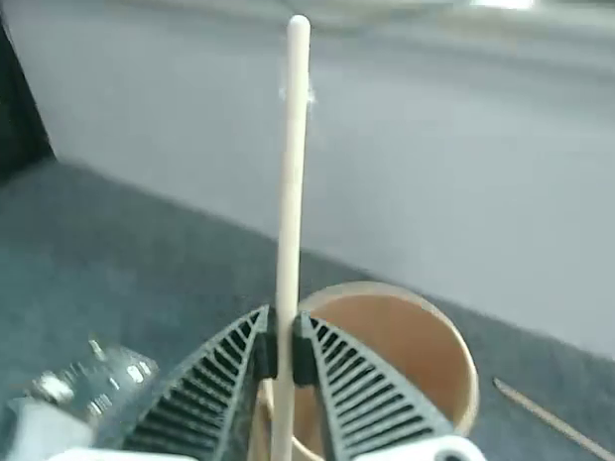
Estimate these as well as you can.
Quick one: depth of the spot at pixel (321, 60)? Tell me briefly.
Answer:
In camera coordinates, the spot at pixel (321, 60) has a depth of 13.7 inches.
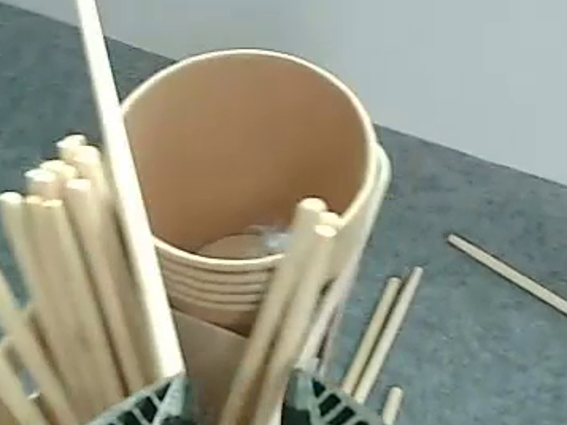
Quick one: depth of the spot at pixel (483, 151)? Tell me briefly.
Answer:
In camera coordinates, the spot at pixel (483, 151) has a depth of 17.9 inches.
